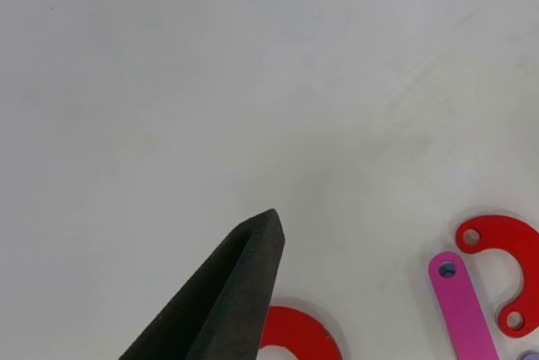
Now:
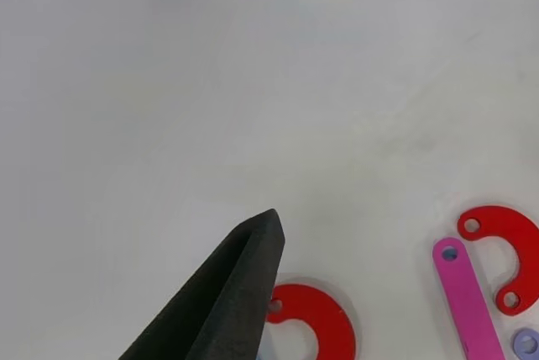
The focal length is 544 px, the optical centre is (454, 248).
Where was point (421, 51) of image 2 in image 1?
[414, 38]
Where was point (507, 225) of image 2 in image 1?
[510, 237]
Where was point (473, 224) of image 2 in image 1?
[473, 235]
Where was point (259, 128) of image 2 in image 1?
[233, 127]
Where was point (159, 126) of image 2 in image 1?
[119, 126]
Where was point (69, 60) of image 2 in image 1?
[13, 49]
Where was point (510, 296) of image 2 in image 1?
[514, 316]
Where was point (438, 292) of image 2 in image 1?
[435, 312]
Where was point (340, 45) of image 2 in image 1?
[322, 32]
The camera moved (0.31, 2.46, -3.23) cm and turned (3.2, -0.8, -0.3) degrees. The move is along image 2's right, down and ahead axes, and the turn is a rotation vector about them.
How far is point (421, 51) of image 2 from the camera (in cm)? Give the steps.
Same point in image 1: (414, 38)
Lens distortion: small
Without the rotation = (414, 38) rotated by (-3.2, 0.8, 0.3) degrees = (423, 72)
Shift in y = 72 - 51 = 21 px
Pixels from centre = 72 - 248 = -176 px
Depth = (focal length · move down - pixels from centre · move ahead) / shift = (544 · 2.46 - (-176) · (-3.23)) / 21 = (1338.24 - 568.48) / 21 = 769.76 / 21 = 36.7 cm
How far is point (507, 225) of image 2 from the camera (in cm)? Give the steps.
Same point in image 1: (510, 237)
Lens distortion: small
Without the rotation = (510, 237) rotated by (-3.2, 0.8, 0.3) degrees = (518, 268)
Shift in y = 268 - 225 = 43 px
Pixels from centre = 268 - 248 = 20 px
Depth = (focal length · move down - pixels from centre · move ahead) / shift = (544 · 2.46 - 20 · (-3.23)) / 43 = (1338.24 - (-64.6)) / 43 = 1402.84 / 43 = 32.6 cm
